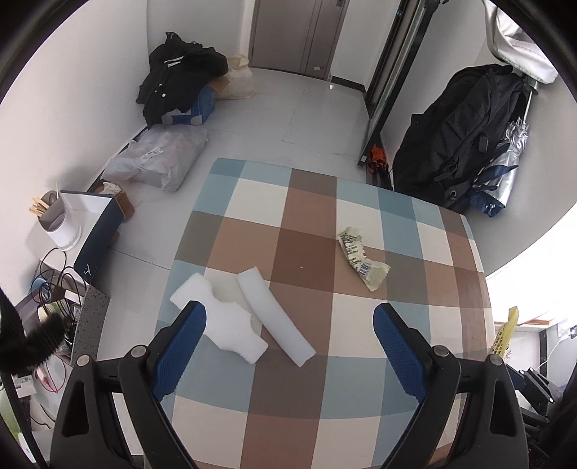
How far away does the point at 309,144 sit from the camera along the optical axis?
3.496ft

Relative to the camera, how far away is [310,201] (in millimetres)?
270

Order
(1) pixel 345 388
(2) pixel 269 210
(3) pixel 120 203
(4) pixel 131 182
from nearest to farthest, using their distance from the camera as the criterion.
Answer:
(1) pixel 345 388, (2) pixel 269 210, (3) pixel 120 203, (4) pixel 131 182

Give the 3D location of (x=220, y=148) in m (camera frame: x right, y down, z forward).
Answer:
(-0.319, -0.463, 0.951)

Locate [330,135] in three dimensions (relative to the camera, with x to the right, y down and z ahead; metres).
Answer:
(0.245, -0.640, 1.155)

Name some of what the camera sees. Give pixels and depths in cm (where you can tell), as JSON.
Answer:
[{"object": "crumpled wrapper", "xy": [362, 261], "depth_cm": 22.7}, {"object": "yellow bag", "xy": [505, 332]}, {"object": "checked tablecloth", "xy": [310, 259], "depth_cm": 23.1}, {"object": "rolled strip", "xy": [274, 321], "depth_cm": 18.3}]

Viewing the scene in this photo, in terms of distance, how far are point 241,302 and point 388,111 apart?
0.918 metres

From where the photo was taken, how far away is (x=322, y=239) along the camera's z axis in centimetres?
24.5

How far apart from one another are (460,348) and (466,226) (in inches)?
8.97

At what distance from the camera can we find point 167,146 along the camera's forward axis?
729 millimetres

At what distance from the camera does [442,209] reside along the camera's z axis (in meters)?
0.316

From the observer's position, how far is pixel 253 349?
0.159 metres

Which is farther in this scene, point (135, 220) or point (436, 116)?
point (135, 220)

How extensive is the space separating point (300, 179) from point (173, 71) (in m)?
0.909

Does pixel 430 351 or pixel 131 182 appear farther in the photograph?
pixel 131 182

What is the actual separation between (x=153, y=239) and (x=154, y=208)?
5.63 inches

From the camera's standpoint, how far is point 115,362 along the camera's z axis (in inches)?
2.26

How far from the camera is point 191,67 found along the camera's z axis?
686 mm
